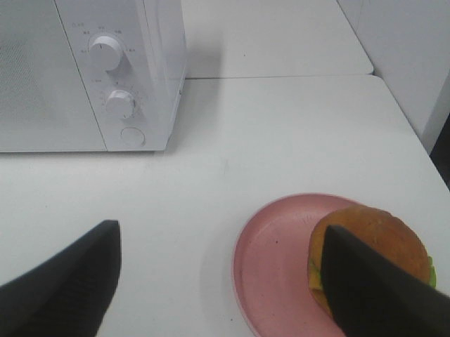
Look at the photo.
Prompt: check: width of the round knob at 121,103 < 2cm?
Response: No

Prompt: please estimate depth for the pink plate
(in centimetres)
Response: 37.1cm

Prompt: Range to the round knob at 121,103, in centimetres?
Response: 47.2cm

